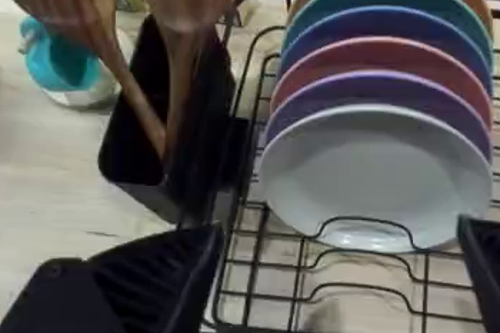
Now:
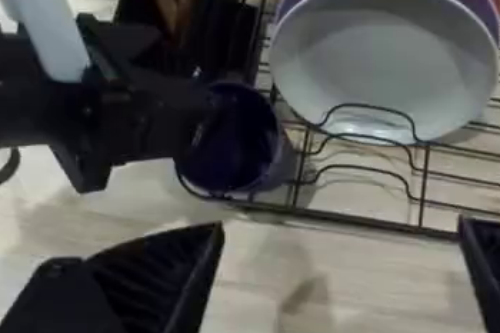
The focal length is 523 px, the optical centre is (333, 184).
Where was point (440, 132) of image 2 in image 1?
[439, 240]
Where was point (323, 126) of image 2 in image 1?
[319, 237]
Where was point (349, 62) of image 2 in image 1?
[340, 177]
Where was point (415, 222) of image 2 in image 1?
out of view
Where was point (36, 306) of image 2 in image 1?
on the gripper
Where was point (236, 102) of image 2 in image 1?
hidden
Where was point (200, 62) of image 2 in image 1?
[189, 186]
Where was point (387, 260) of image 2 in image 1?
out of view
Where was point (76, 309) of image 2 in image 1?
on the gripper
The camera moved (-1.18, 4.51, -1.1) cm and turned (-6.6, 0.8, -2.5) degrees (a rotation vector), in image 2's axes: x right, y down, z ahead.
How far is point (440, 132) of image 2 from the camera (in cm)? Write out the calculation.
In image 1: (439, 240)
Lens distortion: small
With the camera's turn undone = (439, 240) rotated by (6.6, -0.8, 2.5) degrees = (430, 184)
Parallax in y = 184 - 132 = 52 px
Pixels from centre = 184 - 184 = 0 px
Depth = (focal length × move down - pixels from centre × move ahead) / parallax = (523 × 4.51 - 0 × (-1.1)) / 52 = (2358.73 - 0) / 52 = 2358.73 / 52 = 45.4 cm
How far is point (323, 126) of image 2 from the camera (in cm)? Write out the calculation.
In image 1: (319, 237)
Lens distortion: small
With the camera's turn undone = (319, 237) rotated by (6.6, -0.8, 2.5) degrees = (311, 176)
Parallax in y = 176 - 126 = 50 px
Pixels from centre = 176 - 184 = -8 px
Depth = (focal length × move down - pixels from centre × move ahead) / parallax = (523 × 4.51 - (-8) × (-1.1)) / 50 = (2358.73 - 8.8) / 50 = 2349.93 / 50 = 47.0 cm
